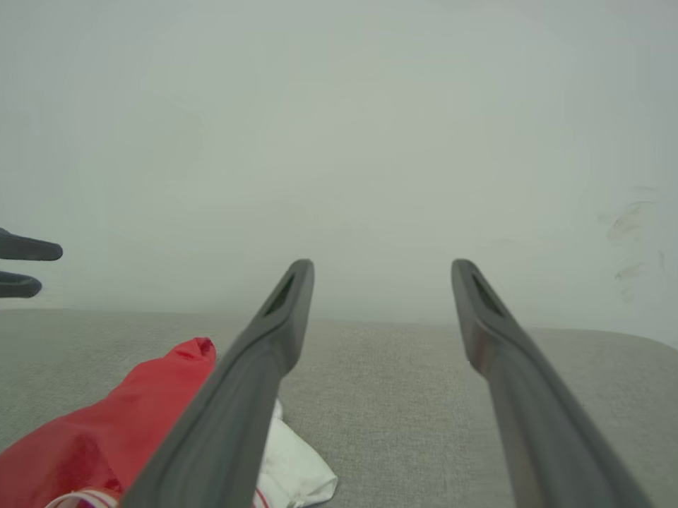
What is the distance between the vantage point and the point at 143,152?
66.1cm

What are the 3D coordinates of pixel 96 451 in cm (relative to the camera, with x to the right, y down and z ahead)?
(-14.7, 12.0, 21.8)

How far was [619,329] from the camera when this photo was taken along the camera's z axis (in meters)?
0.572

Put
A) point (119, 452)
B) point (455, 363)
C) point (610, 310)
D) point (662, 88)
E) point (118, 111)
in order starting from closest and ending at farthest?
1. point (119, 452)
2. point (455, 363)
3. point (662, 88)
4. point (610, 310)
5. point (118, 111)

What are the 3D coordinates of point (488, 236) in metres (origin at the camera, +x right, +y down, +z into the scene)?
(0.258, -0.031, 0.573)

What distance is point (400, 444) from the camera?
0.273m

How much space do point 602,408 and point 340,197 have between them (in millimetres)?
469

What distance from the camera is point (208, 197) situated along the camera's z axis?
2.169ft

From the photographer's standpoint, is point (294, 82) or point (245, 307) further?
point (245, 307)

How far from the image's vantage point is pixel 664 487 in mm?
219

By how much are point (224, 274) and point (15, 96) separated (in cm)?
52.0

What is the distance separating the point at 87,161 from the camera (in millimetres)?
692

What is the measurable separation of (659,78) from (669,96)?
0.031 metres

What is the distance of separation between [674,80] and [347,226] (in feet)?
1.829

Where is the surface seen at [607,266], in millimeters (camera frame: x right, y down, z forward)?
(465, 22, 544)

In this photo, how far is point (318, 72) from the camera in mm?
553

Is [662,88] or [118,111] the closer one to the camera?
[662,88]

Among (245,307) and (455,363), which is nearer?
(455,363)

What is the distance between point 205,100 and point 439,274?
1.669 feet

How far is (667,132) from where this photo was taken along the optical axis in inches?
18.24

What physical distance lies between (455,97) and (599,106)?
8.71 inches

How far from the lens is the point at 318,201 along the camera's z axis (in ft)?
2.029

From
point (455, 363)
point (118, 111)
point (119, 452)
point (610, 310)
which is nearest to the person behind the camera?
point (119, 452)
